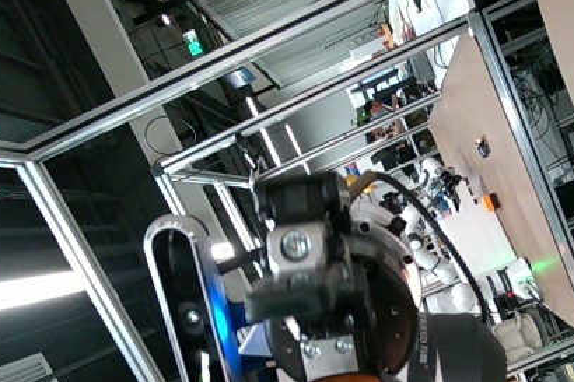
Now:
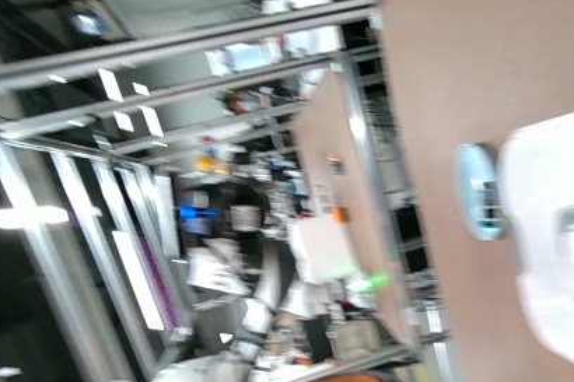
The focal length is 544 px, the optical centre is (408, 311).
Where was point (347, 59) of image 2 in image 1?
[481, 19]
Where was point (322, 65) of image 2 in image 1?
[454, 33]
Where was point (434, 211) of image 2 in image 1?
out of view
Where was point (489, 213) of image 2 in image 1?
out of view
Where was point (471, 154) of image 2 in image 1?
out of view
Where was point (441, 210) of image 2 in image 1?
out of view
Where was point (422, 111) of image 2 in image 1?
out of view
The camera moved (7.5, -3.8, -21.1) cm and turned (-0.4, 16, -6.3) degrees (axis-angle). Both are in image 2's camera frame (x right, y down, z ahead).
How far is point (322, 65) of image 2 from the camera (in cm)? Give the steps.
Same point in image 1: (454, 33)
Lens distortion: small
Corrected for the turn = (454, 33) rotated by (0.4, -16, 6.3) degrees = (332, 24)
Disparity in y = 24 - 65 = -41 px
Pixels from centre = 24 - 311 = -287 px
Depth = (focal length * move down - pixels from centre * move ahead) / disparity = (544 * (-3.8) - (-287) * (-21.1)) / (-41) = (-2067.2 - 6055.7) / (-41) = -8122.9 / (-41) = 198.1 cm
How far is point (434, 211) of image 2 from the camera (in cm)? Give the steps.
Same point in image 1: out of view, so can't triangulate
Depth ≈ 137.6 cm
